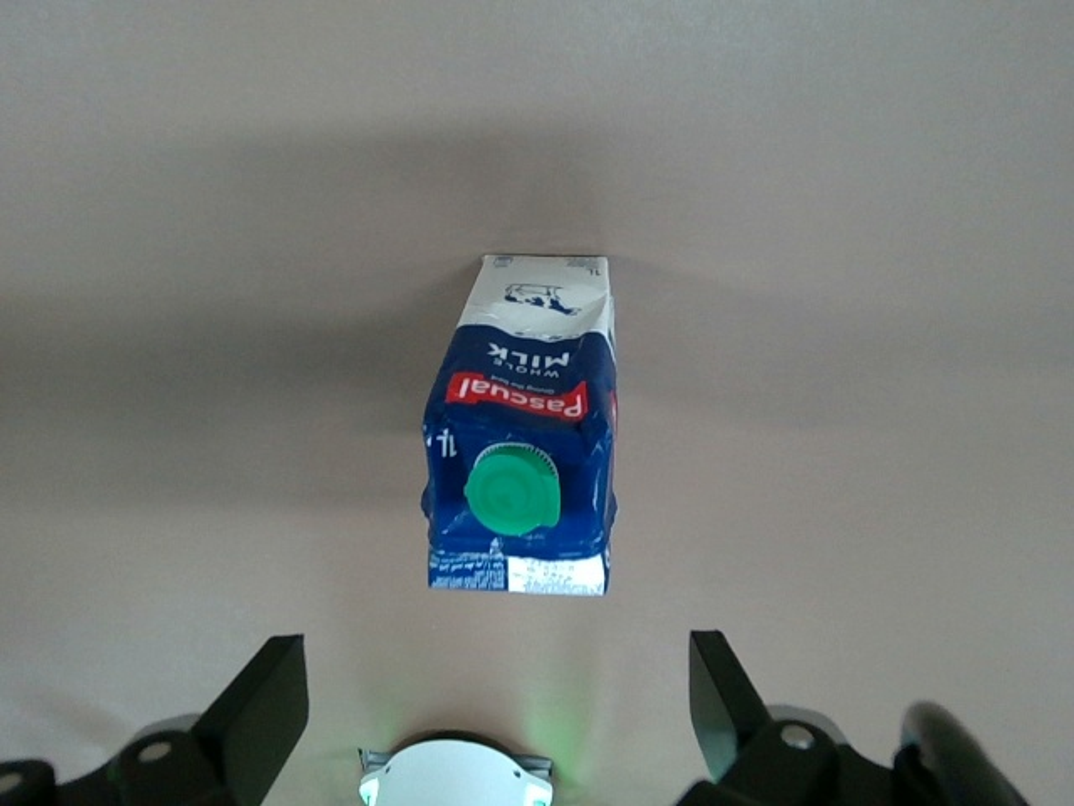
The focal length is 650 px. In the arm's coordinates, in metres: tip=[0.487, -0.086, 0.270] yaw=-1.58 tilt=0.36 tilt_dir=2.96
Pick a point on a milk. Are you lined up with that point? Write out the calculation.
Milk: pixel (519, 445)
Where the gripper would land: (519, 487)
Error right in the picture: about -0.001 m
Error up in the picture: about 0.009 m
Picture right, in the arm's axes = (cos(yaw), sin(yaw)) = (cos(-1.58), sin(-1.58)) = (-0.009, -1.000)
Picture up, in the arm's axes = (-sin(yaw), cos(yaw)) = (1.000, -0.009)
Move = error right * picture right + error up * picture up = -0.001 * (-0.009, -1.000) + 0.009 * (1.000, -0.009) = (0.009, 0.001) m
Target = tip + move = (0.487, -0.086) + (0.009, 0.001) = (0.496, -0.085) m
Length of the move = sqrt(0.009^2 + 0.001^2) = 0.009 m
Lined up (within 0.02 m)? 0.009 < 0.02, so yes
